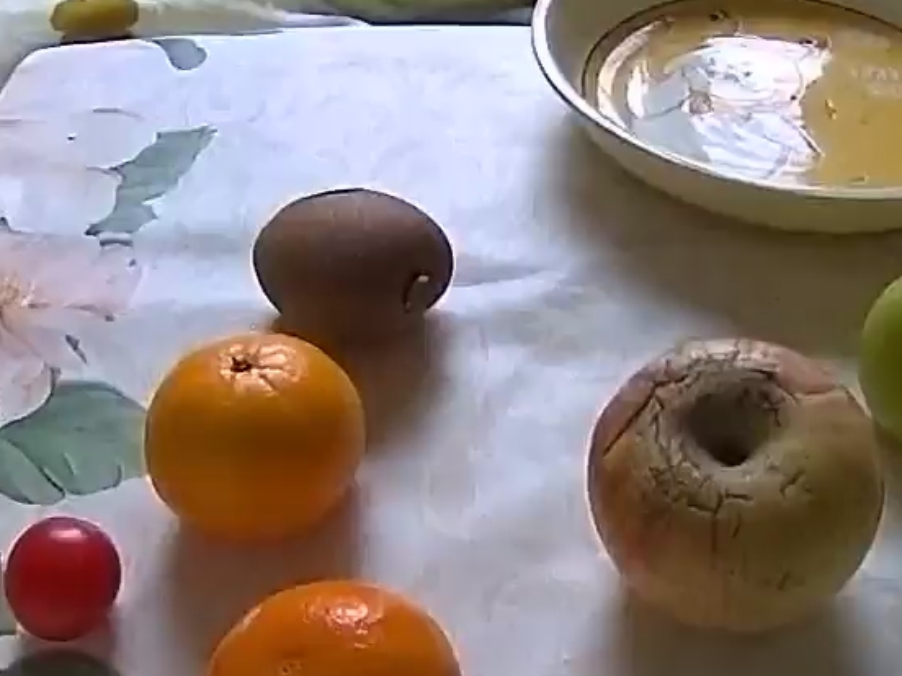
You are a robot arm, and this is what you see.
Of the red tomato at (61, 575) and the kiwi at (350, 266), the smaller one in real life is the red tomato.
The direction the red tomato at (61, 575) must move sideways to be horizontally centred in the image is right.
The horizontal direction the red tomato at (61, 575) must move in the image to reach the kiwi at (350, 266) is right.
